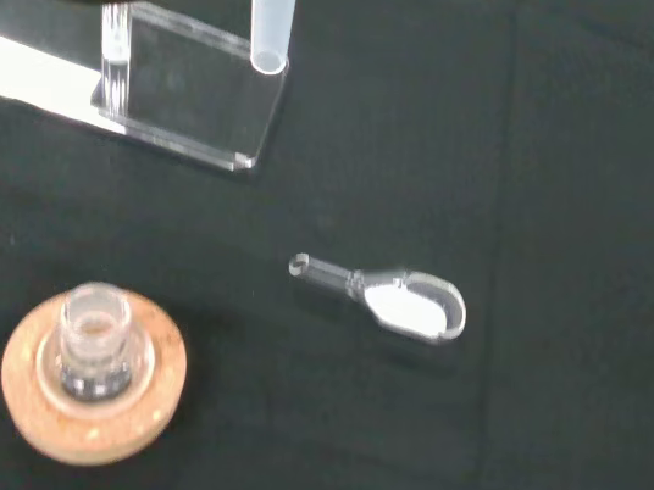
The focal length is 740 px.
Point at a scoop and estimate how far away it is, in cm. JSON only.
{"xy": [411, 304], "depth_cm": 43.5}
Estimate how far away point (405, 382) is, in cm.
42.4
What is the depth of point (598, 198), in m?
0.55
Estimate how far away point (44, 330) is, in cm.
34.3
